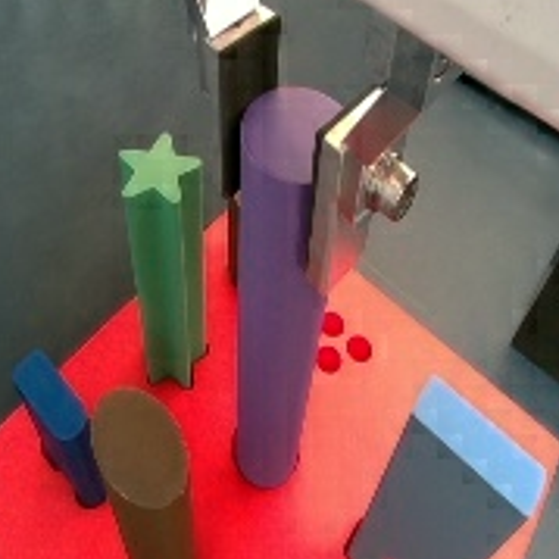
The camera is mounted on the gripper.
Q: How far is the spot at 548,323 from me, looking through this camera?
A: approx. 0.344 m
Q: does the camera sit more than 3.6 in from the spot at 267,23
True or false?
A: true
